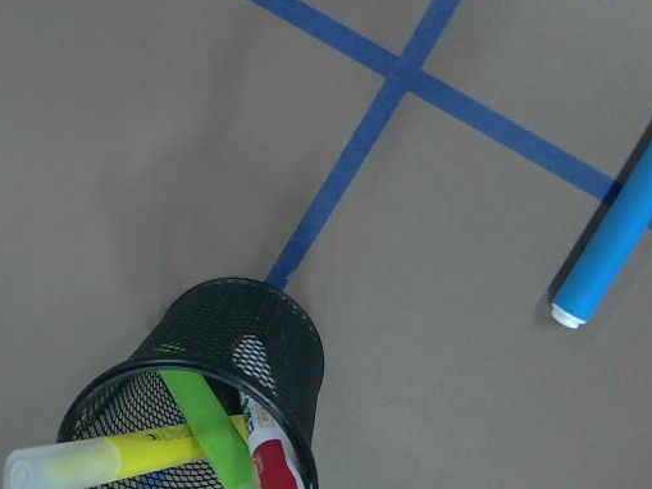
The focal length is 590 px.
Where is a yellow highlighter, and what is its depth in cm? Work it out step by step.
Position in the image: (55, 469)
Opposite edges: (95, 438), (106, 482)
Span in the image = √((106 − 95)² + (482 − 438)²) = 45 px
Real span ≈ 1.5 cm
Distance from the camera = focal length × real span ÷ span in the image = 590 × 1.5 ÷ 45 = 19.7 cm
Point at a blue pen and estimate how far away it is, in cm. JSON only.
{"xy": [644, 192], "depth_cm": 23.4}
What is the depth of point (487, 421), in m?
0.274
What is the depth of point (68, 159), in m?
0.282
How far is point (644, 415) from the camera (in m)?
0.262
